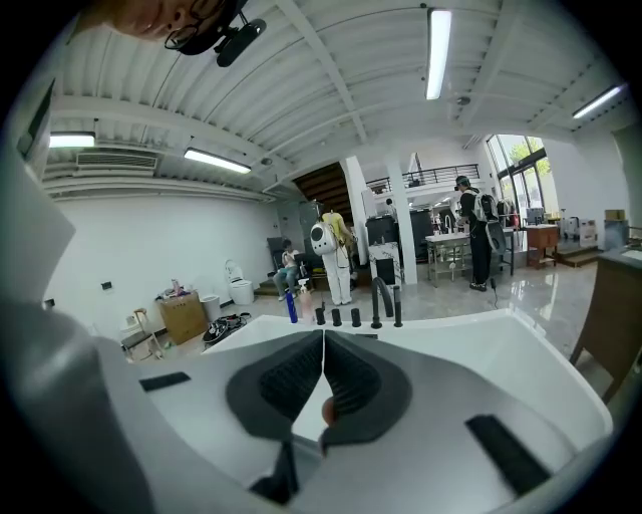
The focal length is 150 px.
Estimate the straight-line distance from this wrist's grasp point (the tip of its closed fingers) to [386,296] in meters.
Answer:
0.407

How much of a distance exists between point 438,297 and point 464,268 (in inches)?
35.65

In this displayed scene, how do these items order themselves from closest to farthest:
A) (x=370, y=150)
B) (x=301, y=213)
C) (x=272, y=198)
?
(x=370, y=150)
(x=301, y=213)
(x=272, y=198)

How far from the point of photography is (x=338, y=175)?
341.5 centimetres

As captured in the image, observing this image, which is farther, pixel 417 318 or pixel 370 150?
pixel 370 150

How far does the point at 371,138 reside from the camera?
235.7 cm

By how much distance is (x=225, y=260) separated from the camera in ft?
10.075

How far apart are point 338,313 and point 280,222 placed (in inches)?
186.33

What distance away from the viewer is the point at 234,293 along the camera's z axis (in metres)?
2.932

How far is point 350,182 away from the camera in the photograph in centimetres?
294.6

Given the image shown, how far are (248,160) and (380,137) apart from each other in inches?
101.66

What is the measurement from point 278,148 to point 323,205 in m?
1.792

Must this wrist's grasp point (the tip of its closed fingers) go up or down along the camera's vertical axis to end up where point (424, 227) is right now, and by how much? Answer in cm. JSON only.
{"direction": "up", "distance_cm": 62.3}

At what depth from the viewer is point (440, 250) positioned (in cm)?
263.6

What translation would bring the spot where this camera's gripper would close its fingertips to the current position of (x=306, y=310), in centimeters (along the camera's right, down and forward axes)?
(-9.3, 23.2, 66.8)

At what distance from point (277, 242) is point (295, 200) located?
155.3cm

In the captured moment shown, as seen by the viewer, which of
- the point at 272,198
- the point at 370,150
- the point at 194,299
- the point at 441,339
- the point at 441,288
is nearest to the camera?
the point at 441,339

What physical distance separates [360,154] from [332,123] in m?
0.862

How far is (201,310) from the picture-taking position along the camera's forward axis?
187.6 centimetres

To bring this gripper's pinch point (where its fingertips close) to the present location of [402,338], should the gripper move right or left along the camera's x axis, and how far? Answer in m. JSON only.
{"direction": "right", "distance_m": 0.361}

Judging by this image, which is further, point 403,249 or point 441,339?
point 403,249

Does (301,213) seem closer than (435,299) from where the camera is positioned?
No

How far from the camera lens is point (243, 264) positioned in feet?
11.491

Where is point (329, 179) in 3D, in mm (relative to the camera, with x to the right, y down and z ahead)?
(109, -1981, 3593)

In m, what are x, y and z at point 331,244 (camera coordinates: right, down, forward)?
(0.082, -0.164, 1.954)

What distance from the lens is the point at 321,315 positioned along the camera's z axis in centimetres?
78.5

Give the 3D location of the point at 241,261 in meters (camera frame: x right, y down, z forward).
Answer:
(-2.075, 0.110, 3.455)
